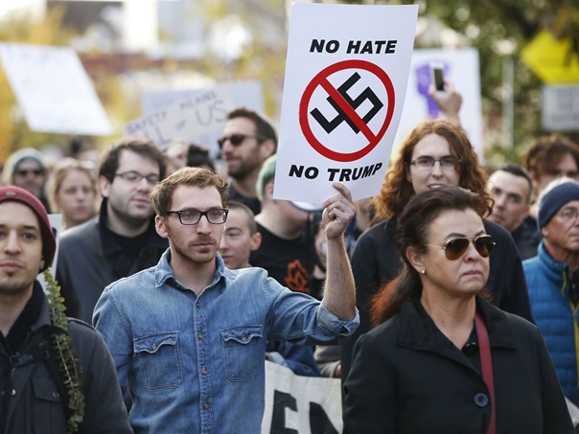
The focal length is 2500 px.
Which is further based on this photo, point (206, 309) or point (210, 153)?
point (210, 153)

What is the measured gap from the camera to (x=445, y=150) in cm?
1221

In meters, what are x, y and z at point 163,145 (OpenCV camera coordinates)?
(-1.10, -0.63, 21.81)

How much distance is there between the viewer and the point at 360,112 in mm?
10367

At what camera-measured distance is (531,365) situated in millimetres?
9243

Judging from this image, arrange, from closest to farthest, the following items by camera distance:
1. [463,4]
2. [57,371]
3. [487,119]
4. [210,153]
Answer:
[57,371]
[210,153]
[463,4]
[487,119]

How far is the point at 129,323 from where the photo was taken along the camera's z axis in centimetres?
986

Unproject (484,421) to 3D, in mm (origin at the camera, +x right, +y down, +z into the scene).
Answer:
(698, 730, 8946)

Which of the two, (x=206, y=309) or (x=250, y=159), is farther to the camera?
(x=250, y=159)

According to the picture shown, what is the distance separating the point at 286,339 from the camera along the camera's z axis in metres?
10.0

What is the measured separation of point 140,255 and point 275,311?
13.6ft

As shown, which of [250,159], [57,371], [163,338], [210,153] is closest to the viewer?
[57,371]

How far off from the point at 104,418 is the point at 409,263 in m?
2.06

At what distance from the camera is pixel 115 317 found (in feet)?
32.4

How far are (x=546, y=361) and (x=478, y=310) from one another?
1.13 ft

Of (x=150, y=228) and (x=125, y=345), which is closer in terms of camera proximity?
(x=125, y=345)

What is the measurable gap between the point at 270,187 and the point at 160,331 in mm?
5752

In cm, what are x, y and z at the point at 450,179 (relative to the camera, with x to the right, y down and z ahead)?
(78, -18, 1217)

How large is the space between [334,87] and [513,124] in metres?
32.0

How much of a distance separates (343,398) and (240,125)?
8.87 metres

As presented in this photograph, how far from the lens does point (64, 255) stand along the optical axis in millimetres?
14289

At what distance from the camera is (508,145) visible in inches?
1754

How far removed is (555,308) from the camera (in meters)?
14.0
